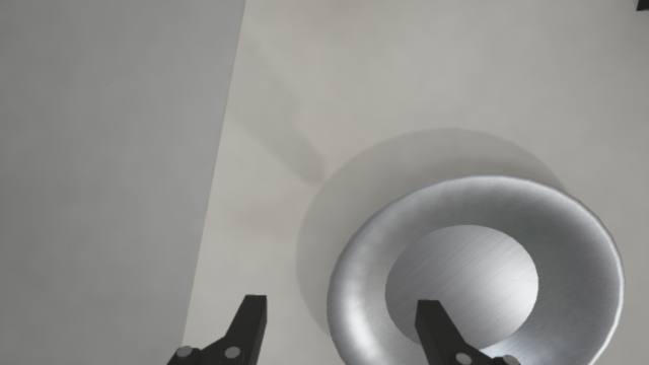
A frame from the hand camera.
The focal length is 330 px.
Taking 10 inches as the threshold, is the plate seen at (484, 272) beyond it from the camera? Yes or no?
no

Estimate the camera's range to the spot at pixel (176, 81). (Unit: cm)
83.5 centimeters or so.

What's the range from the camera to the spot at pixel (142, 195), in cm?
Looks like 93.3 centimeters.

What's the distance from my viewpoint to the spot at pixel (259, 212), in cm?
Estimated at 19.2 centimeters.

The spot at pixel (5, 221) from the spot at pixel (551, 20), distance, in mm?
Roughly 1353 millimeters in a straight line.

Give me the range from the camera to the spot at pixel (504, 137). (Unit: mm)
It's roughly 171 millimeters from the lens.

